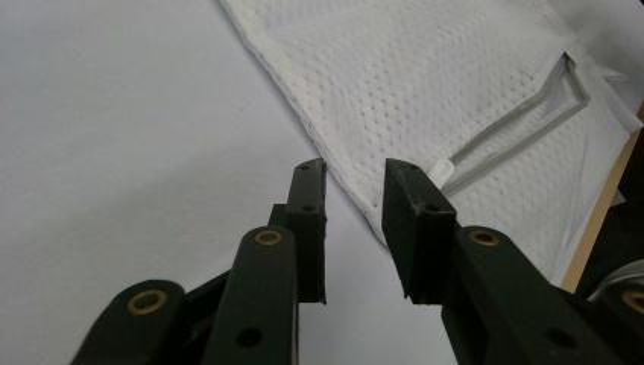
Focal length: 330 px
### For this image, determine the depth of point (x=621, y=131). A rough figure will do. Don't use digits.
twenty-eight centimetres

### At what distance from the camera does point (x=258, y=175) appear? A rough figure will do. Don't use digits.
fourteen centimetres

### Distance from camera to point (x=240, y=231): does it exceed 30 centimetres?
no

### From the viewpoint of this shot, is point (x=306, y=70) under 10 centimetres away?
no

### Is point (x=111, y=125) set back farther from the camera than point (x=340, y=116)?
no

